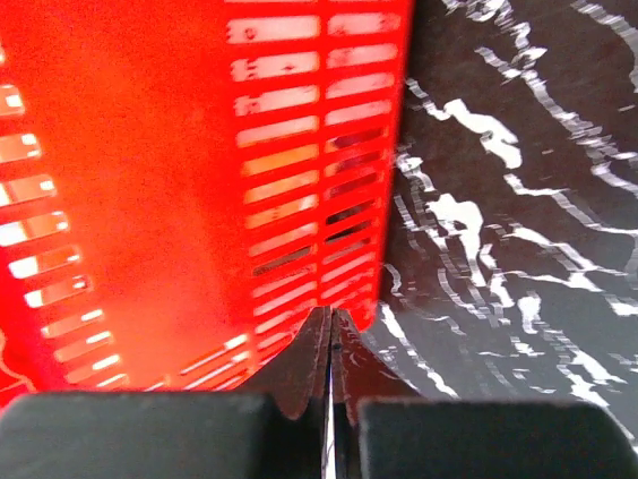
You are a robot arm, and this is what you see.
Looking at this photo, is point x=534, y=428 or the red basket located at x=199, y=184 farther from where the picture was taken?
red basket located at x=199, y=184

